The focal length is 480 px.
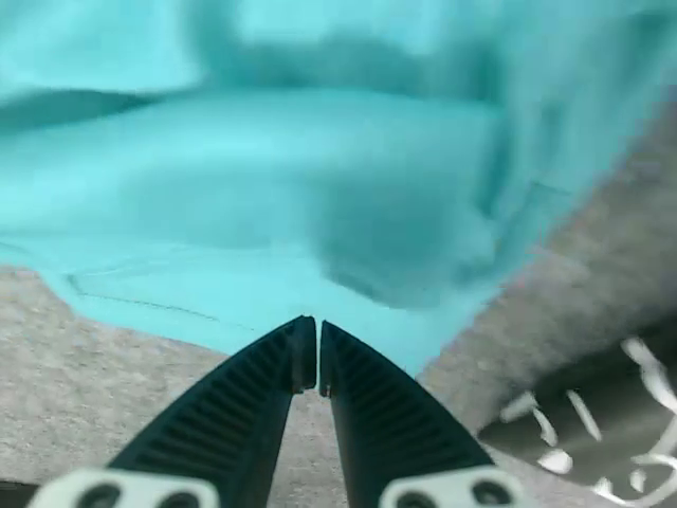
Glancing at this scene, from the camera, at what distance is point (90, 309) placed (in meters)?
0.16

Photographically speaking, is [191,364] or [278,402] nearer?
[278,402]

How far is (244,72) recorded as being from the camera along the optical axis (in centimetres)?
10.3

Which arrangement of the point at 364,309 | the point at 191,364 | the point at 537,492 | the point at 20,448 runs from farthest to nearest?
1. the point at 20,448
2. the point at 537,492
3. the point at 191,364
4. the point at 364,309

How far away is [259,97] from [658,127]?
84mm

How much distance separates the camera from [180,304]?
154 mm

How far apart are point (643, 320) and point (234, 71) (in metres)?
0.13

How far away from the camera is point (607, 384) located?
0.444 feet

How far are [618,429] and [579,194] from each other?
7.6 centimetres

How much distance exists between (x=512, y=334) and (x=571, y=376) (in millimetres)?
24

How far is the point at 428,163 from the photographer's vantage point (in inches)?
4.29

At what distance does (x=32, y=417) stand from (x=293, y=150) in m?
0.20

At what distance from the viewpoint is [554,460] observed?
16.1cm

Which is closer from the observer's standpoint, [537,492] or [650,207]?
[650,207]

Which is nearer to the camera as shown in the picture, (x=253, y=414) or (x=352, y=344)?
(x=253, y=414)

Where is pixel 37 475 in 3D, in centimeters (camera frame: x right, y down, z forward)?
(-17.6, 12.5, 26.9)

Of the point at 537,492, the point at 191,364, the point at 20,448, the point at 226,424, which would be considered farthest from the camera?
the point at 20,448

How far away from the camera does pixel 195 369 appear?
0.590ft

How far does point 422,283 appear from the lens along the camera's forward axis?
0.13m

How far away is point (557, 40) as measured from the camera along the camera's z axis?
0.09 m

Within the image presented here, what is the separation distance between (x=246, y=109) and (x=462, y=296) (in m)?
0.08

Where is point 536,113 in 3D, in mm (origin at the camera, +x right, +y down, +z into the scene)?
(39, -29, 98)

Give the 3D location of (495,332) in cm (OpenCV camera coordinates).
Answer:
(4.5, 2.4, 14.6)
